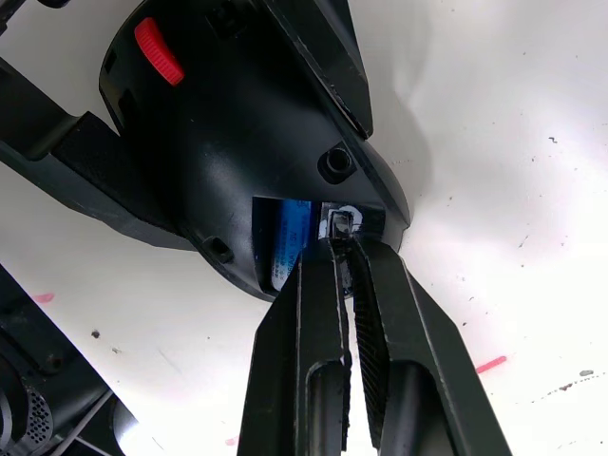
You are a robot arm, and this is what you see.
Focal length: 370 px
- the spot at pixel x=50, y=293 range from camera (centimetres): 15.3
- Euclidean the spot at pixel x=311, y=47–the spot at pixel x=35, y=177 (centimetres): 7.2
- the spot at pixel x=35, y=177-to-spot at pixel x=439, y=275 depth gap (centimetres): 3.9
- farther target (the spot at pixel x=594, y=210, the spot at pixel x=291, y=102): spot at pixel x=594, y=210
